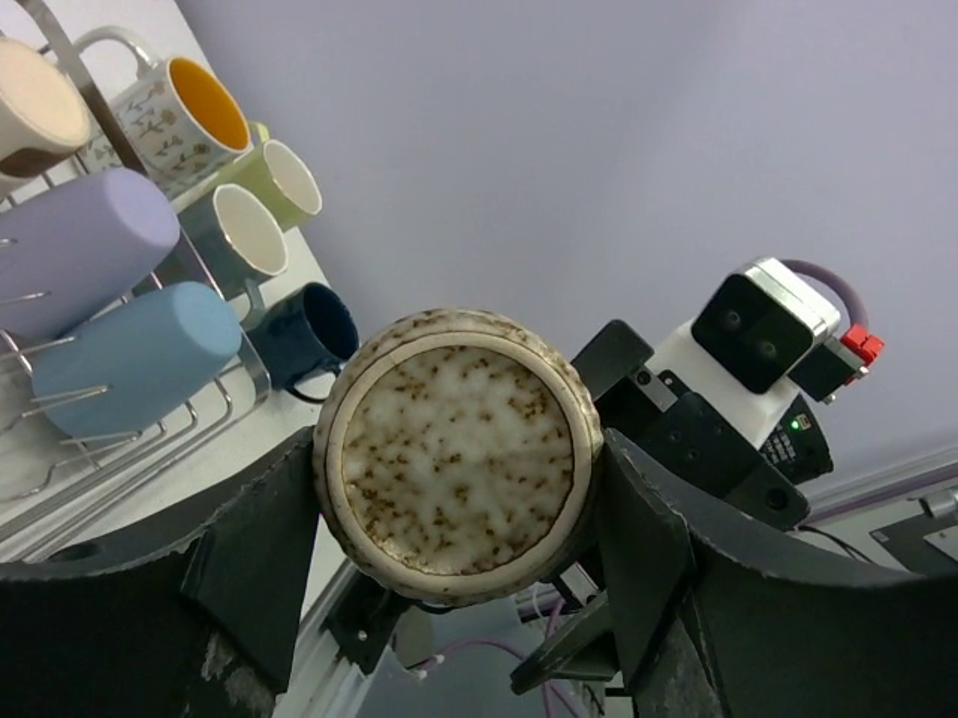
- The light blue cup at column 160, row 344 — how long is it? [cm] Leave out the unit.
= 12.3
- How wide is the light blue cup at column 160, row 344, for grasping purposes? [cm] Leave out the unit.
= 6.9
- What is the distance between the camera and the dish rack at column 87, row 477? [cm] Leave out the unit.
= 38.6
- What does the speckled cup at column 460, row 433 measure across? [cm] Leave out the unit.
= 6.1
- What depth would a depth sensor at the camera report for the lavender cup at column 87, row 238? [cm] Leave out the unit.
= 32.3
